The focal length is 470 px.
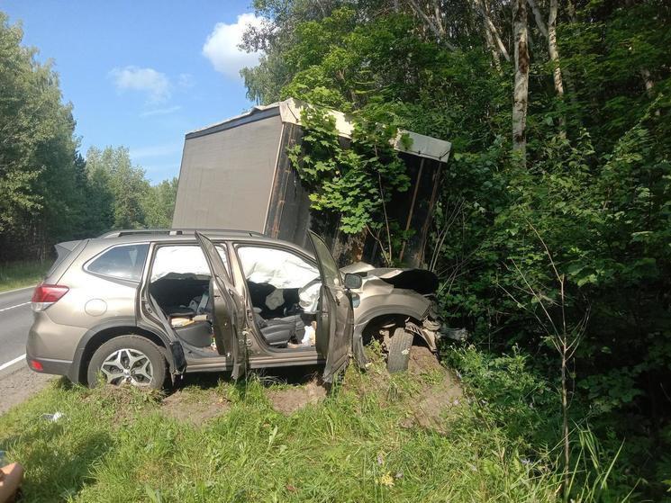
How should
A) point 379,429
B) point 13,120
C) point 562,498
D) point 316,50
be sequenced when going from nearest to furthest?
point 562,498 → point 379,429 → point 316,50 → point 13,120

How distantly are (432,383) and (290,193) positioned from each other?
3.10 m

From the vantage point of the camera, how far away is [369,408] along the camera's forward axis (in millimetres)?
3935

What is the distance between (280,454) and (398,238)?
4.16 m

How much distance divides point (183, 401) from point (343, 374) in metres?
1.54

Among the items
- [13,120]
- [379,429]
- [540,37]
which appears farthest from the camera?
[13,120]

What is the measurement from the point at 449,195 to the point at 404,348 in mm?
3279

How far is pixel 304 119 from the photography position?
617cm

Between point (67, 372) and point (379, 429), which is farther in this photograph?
point (67, 372)

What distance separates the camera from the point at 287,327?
16.3ft

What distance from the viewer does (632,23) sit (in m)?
9.49

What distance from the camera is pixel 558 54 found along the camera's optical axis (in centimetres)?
1140

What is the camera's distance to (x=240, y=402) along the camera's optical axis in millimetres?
4180

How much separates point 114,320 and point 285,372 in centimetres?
186

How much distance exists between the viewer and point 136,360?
4416 millimetres

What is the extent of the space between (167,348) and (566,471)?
11.2 feet

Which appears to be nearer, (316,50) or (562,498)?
(562,498)

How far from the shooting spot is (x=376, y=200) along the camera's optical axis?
22.5 feet

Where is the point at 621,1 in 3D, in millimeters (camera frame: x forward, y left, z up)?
(11915, -7236, 6327)

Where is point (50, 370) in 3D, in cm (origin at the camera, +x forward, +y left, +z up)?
(428, 258, -108)

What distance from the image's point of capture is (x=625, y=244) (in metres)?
3.74

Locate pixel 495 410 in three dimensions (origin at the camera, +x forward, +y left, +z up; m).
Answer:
(3.68, -1.25, -1.24)
